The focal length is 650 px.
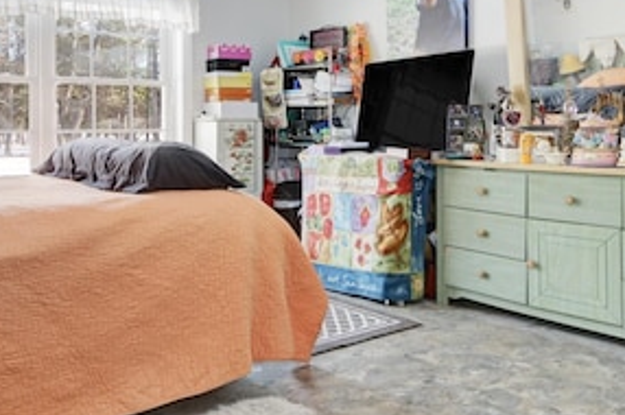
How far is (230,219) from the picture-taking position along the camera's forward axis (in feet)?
7.84

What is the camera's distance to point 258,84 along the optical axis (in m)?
5.07

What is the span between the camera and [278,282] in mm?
2540

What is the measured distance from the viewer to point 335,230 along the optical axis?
412cm

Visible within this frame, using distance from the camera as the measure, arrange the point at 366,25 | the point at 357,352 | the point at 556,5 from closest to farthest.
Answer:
1. the point at 357,352
2. the point at 556,5
3. the point at 366,25

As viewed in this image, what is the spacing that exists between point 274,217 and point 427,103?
6.17ft

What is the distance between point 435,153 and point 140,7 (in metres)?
2.20

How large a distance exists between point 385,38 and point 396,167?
1173 millimetres

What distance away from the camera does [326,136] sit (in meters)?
4.71

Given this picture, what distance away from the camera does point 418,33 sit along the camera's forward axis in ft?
14.2

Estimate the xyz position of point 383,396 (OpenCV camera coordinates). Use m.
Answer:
(0.25, 0.70, 2.58)

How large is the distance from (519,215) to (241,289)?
174cm

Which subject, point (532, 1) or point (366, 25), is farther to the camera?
point (366, 25)

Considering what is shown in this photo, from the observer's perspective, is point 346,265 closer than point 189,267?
No

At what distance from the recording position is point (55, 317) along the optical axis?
1.98 m

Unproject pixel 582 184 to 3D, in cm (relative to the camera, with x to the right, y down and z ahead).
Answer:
(124, -12, 327)

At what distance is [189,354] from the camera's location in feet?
7.52

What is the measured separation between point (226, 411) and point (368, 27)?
123 inches

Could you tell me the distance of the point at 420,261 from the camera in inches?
156

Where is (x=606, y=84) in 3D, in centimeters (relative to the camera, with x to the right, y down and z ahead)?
(145, -63, 345)

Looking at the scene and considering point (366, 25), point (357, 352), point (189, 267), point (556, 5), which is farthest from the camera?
point (366, 25)

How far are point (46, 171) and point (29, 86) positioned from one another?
40.8 inches
